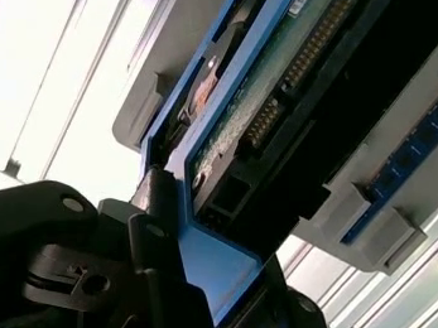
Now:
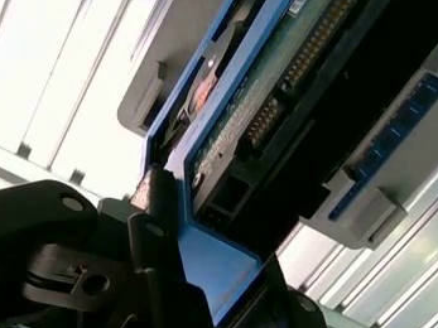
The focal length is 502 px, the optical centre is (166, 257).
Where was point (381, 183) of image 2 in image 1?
[398, 203]
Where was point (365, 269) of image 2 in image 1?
[379, 292]
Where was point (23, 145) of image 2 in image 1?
[11, 162]
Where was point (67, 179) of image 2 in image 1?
hidden
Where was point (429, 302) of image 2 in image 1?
out of view
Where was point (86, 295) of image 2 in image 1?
on the gripper
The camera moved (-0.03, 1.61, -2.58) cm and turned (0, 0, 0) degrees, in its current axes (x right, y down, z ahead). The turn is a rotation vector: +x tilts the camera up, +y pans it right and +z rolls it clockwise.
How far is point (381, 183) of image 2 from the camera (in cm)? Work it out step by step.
Match in image 1: (398, 203)
Lens distortion: small
Corrected for the turn = (398, 203) rotated by (0, 0, 0) degrees = (398, 203)
Parallax in y = 203 - 183 = 20 px
Pixels from centre = 203 - 257 = -54 px
Depth = (focal length * move down - pixels from centre * move ahead) / parallax = (502 * 1.61 - (-54) * (-2.58)) / 20 = (808.22 - 139.32) / 20 = 668.9 / 20 = 33.4 cm
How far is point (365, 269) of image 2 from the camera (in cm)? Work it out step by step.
Match in image 1: (379, 292)
Lens distortion: small
Corrected for the turn = (379, 292) rotated by (0, 0, 0) degrees = (379, 292)
Parallax in y = 292 - 269 = 23 px
Pixels from centre = 292 - 257 = 35 px
Depth = (focal length * move down - pixels from centre * move ahead) / parallax = (502 * 1.61 - 35 * (-2.58)) / 23 = (808.22 - (-90.3)) / 23 = 898.52 / 23 = 39.1 cm
